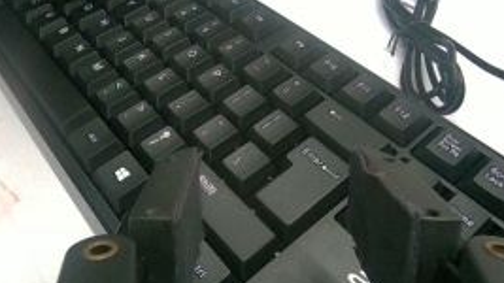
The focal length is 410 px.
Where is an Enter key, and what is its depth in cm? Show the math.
Position in the image: (304, 191)
Opposite edges: (285, 171), (326, 213)
Size in the image = √((326 - 285)² + (213 - 171)²) = 59 px
Physical size ≈ 2.0 cm
Distance from the camera = focal length · physical size / size in the image = 410 · 2.0 / 59 = 13.9 cm
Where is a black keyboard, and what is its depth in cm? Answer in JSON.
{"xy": [151, 68], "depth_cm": 18.7}
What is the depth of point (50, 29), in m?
0.212
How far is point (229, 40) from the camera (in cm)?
19.7
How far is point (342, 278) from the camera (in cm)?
12.8
